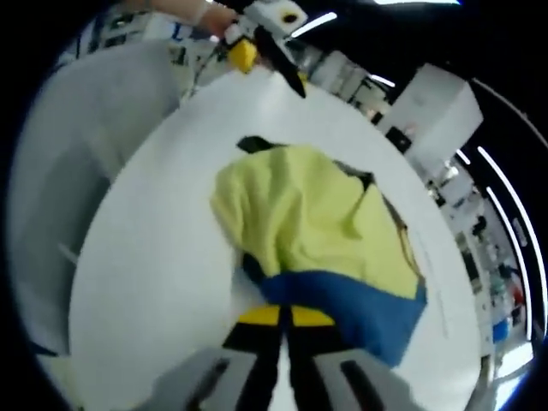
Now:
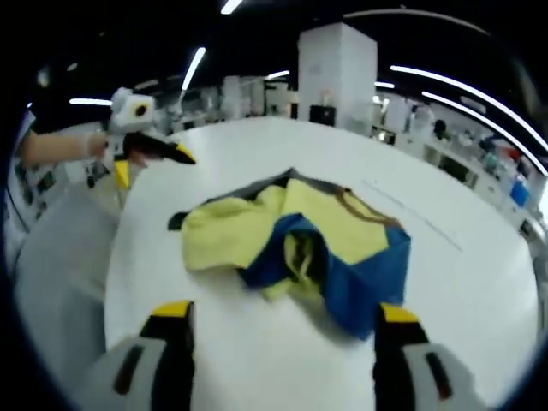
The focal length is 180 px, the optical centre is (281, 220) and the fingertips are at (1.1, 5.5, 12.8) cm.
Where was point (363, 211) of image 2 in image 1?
[408, 255]
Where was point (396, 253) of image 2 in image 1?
[414, 308]
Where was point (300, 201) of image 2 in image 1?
[372, 210]
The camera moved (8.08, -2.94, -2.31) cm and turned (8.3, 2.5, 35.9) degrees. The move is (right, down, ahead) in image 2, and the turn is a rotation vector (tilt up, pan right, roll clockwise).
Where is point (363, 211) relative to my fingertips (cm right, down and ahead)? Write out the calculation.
Match in image 1: (408, 255)
Lens distortion: too large to triangulate
Depth by eye ≈ 29.5 cm
Right of the camera ≈ 14.4 cm
Down from the camera ≈ -1.5 cm
From the fingertips = (right, down, depth) − fingertips = (14.4, -1.5, 29.5) − (1.1, 5.5, 12.8) = (13.3, -7.0, 16.7) cm
Between the fingers? no
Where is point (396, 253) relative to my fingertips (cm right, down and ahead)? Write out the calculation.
Match in image 1: (414, 308)
Lens distortion: too large to triangulate
Depth by eye ≈ 21.9 cm
Right of the camera ≈ 16.6 cm
Down from the camera ≈ 4.7 cm
From the fingertips = (right, down, depth) − fingertips = (16.6, 4.7, 21.9) − (1.1, 5.5, 12.8) = (15.5, -0.8, 9.1) cm
Between the fingers? no
